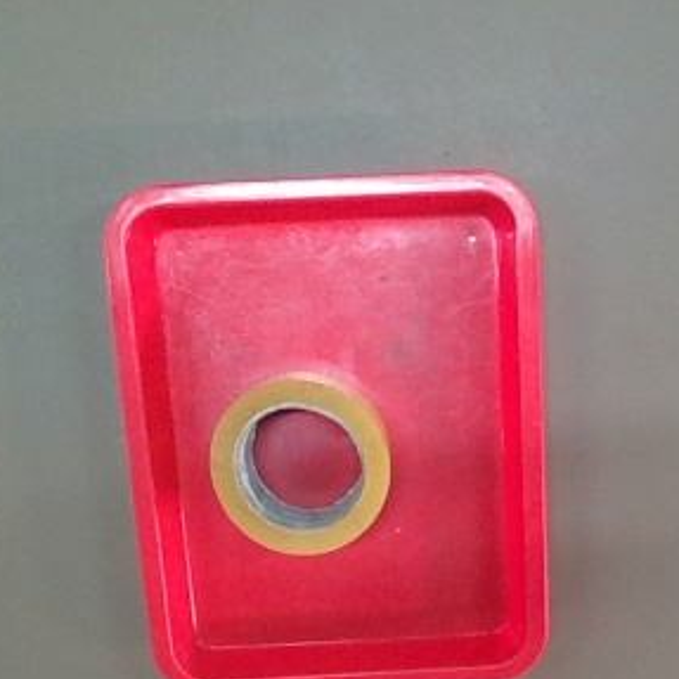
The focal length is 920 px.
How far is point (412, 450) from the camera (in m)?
0.614
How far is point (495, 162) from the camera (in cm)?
57.7
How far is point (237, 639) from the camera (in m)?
0.638
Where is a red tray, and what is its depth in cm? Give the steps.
Location: (438, 372)
Opposite edges: (125, 445), (546, 426)
Size in pixels = sqrt((546 - 125)^2 + (445 - 426)^2) = 421 px
True size ≈ 26.8 cm
Depth = focal length * true size / size in pixels = 920 * 26.8 / 421 = 58.6 cm
